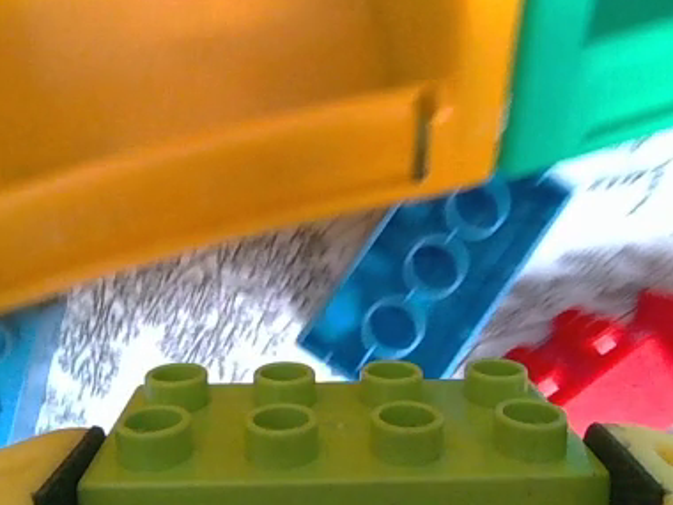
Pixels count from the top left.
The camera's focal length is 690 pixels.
**In the horizontal range covered by the blue lego @ 418,295 and the lime green lego @ 284,498, is the lime green lego @ 284,498 at the left or right end?**
left

**With only rightward moves allowed in the camera's view, which of the lime green lego @ 284,498 or the blue lego @ 418,295 should be moved to close the gap between them?**
the lime green lego

